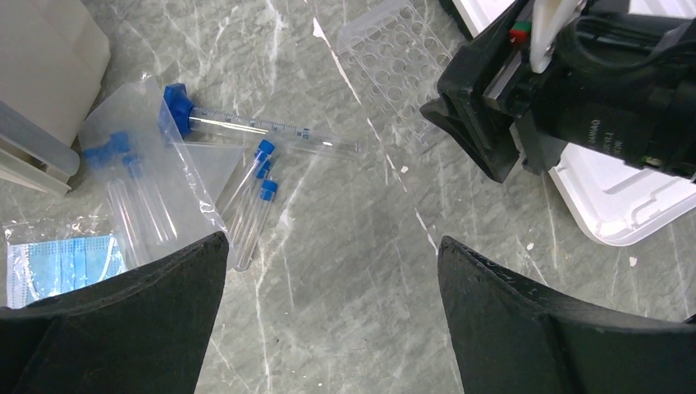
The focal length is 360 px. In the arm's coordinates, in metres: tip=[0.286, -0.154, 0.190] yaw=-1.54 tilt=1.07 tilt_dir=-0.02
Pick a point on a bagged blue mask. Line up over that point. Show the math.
Bagged blue mask: pixel (54, 267)
Where the gripper would land: (323, 253)
Gap right in the picture ~ -0.232 m
Gap up in the picture ~ -0.016 m
Picture right, in the arm's axes = (cos(yaw), sin(yaw)) = (cos(-1.54), sin(-1.54)) = (0.031, -1.000)
Picture up, in the arm's axes = (-sin(yaw), cos(yaw)) = (1.000, 0.031)
Move = gap right * picture right + gap up * picture up = -0.232 * (0.031, -1.000) + (-0.016) * (1.000, 0.031) = (-0.023, 0.232) m
New position = tip + move = (0.286, -0.154) + (-0.023, 0.232) = (0.263, 0.078) m
Length of the move = sqrt((-0.023)**2 + 0.232**2) = 0.233 m
Already lined up (within 0.02 m)? 0.233 >= 0.02, so no
